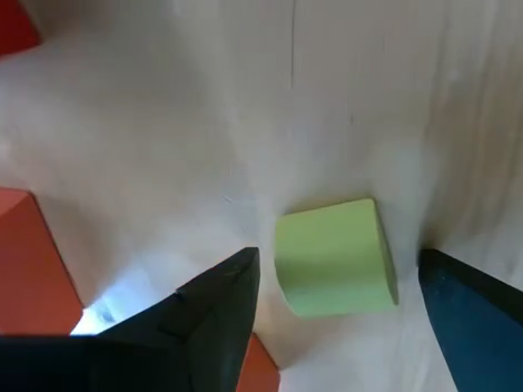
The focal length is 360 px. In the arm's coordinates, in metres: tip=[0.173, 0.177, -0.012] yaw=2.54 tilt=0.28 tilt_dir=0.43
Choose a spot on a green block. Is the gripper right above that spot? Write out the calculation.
Green block: pixel (333, 256)
Where the gripper would land: (347, 266)
Error right in the picture: about -0.003 m
Error up in the picture: about 0.015 m
Picture right, in the arm's axes = (cos(yaw), sin(yaw)) = (cos(2.54), sin(2.54)) = (-0.824, 0.566)
Picture up, in the arm's axes = (-sin(yaw), cos(yaw)) = (-0.566, -0.824)
Move = error right * picture right + error up * picture up = -0.003 * (-0.824, 0.566) + 0.015 * (-0.566, -0.824) = (-0.006, -0.014) m
Target = tip + move = (0.173, 0.177) + (-0.006, -0.014) = (0.167, 0.163) m
Length of the move = sqrt((-0.006)^2 + (-0.014)^2) = 0.015 m
Lined up (within 0.02 m)? 0.015 < 0.02, so yes
